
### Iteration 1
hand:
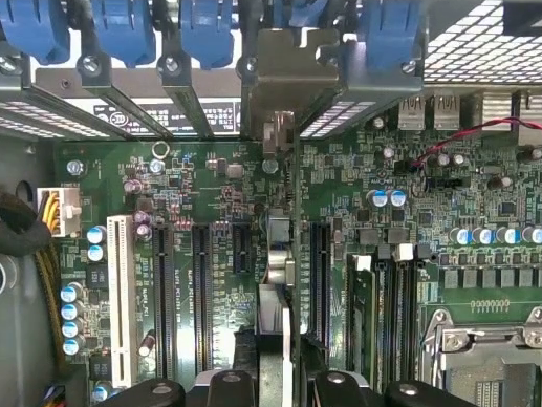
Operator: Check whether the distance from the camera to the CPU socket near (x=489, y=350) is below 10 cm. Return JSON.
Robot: {"result": false}

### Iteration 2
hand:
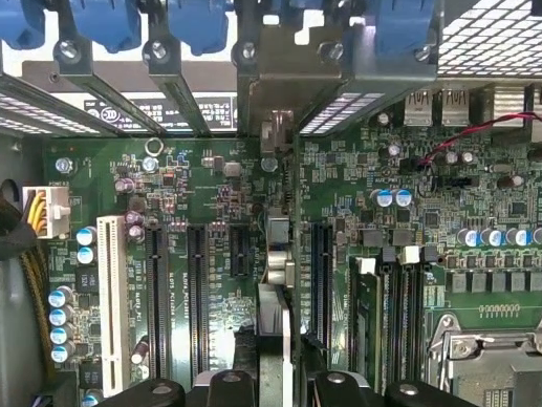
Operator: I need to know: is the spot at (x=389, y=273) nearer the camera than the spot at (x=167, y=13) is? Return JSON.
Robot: {"result": false}
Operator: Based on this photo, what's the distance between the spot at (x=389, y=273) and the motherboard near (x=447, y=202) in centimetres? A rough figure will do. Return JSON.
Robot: {"result_cm": 5}
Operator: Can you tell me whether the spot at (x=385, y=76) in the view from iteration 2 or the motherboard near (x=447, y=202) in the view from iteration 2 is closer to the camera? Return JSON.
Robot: {"result": "spot at (x=385, y=76) in the view from iteration 2"}

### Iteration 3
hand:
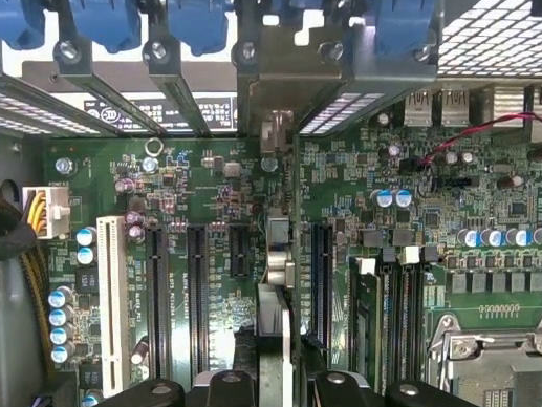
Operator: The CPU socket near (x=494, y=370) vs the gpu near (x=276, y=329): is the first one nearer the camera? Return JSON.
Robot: {"result": false}
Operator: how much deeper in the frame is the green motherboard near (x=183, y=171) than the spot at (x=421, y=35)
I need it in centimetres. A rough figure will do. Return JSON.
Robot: {"result_cm": 11}
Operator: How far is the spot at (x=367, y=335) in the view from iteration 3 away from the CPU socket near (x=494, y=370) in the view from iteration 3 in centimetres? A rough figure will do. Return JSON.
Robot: {"result_cm": 7}
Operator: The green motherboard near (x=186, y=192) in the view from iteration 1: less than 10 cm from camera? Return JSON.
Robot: {"result": false}
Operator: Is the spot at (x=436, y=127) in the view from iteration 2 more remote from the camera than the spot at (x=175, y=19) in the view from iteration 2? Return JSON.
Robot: {"result": true}
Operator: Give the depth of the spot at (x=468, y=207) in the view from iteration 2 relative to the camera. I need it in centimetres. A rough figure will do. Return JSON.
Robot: {"result_cm": 21}
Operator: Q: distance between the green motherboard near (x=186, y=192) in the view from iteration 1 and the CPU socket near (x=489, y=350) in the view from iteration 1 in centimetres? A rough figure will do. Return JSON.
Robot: {"result_cm": 18}
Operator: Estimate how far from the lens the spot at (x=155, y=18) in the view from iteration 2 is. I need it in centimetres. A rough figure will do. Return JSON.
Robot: {"result_cm": 9}
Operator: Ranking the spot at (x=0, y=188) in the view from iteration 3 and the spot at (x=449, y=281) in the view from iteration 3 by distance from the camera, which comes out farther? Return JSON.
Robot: {"result": "spot at (x=449, y=281) in the view from iteration 3"}
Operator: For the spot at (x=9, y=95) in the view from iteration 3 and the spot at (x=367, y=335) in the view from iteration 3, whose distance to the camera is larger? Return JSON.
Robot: {"result": "spot at (x=367, y=335) in the view from iteration 3"}
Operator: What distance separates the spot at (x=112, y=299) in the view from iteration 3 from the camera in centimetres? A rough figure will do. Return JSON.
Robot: {"result_cm": 19}
